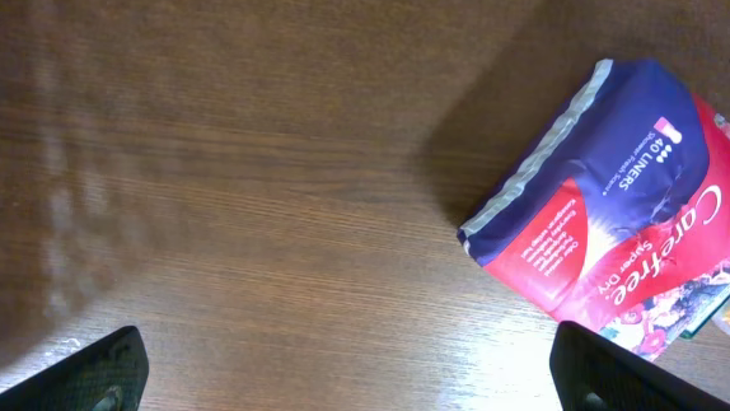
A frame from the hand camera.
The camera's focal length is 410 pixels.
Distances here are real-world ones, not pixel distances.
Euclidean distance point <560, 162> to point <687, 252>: 83 millimeters
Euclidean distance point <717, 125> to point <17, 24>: 380 millimeters
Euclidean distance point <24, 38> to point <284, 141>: 159 millimeters
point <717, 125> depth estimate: 208 millimeters
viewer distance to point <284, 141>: 251 millimeters
